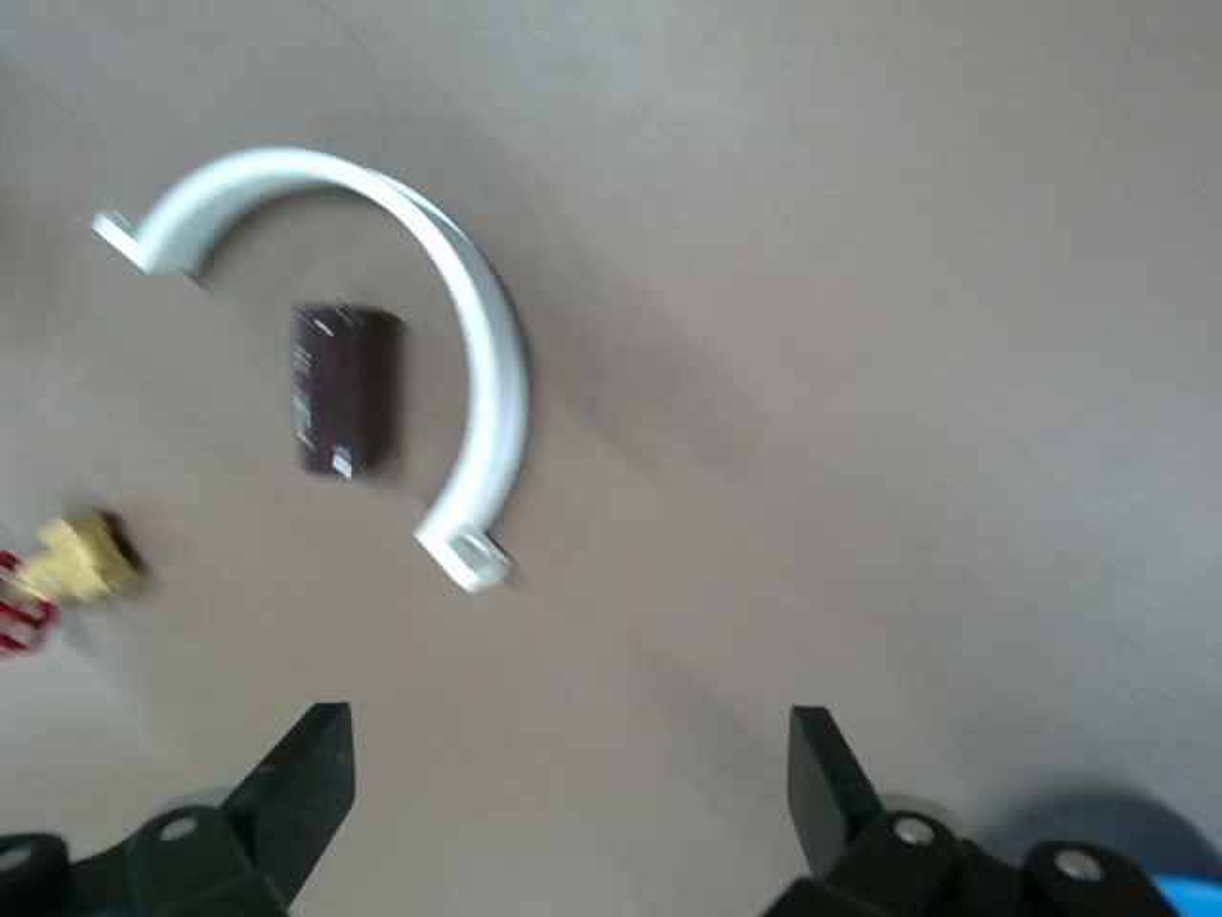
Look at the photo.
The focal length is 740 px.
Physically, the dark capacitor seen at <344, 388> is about 6.1 cm in length.
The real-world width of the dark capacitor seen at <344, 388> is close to 3.6 cm.
